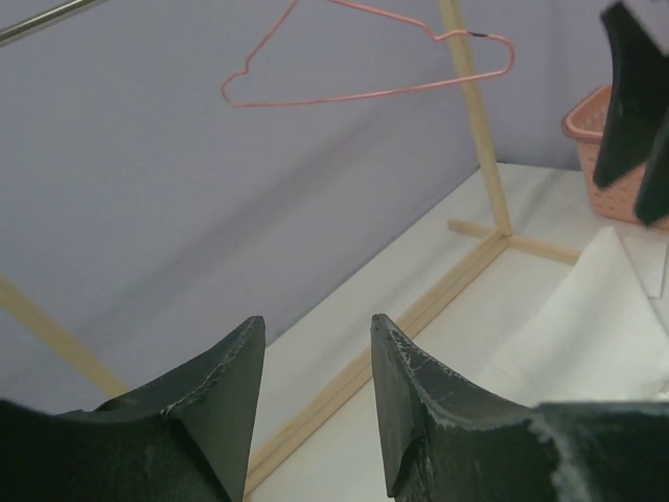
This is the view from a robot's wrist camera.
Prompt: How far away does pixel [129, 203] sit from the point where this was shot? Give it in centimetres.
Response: About 63.2 cm

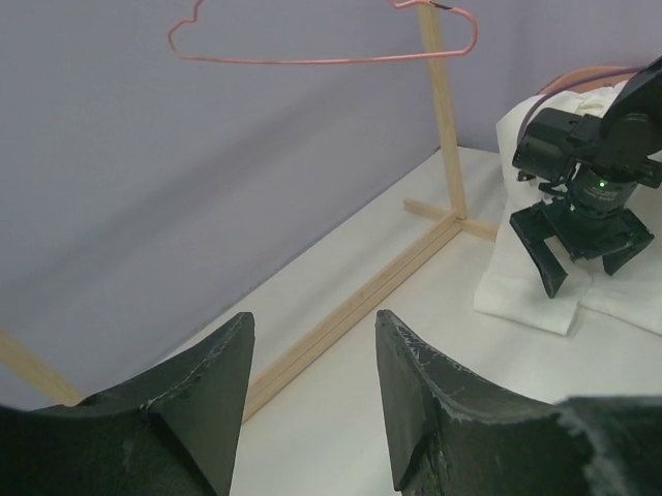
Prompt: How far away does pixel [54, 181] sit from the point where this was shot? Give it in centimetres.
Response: About 56.1 cm

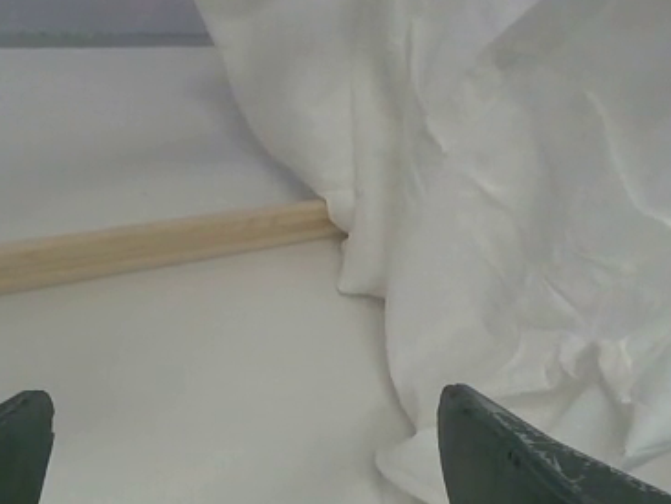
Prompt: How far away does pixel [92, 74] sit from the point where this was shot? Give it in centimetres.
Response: About 62.8 cm

